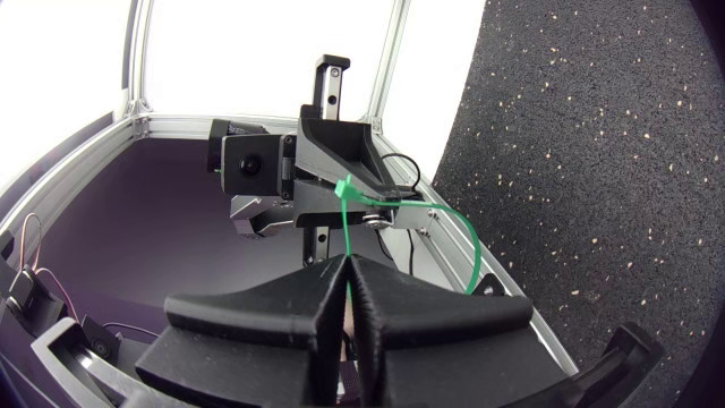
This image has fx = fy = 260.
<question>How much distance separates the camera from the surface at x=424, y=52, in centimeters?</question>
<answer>About 52.8 cm</answer>
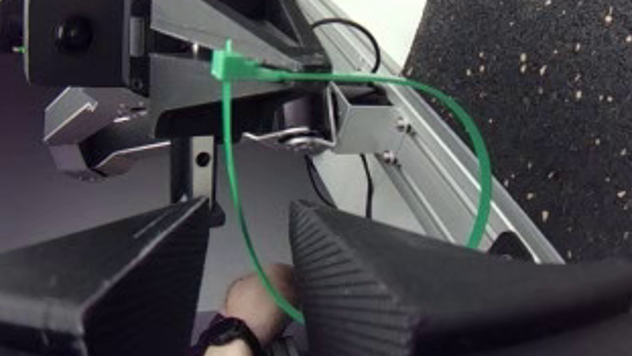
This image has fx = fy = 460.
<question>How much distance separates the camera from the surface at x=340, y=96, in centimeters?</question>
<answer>About 44.7 cm</answer>
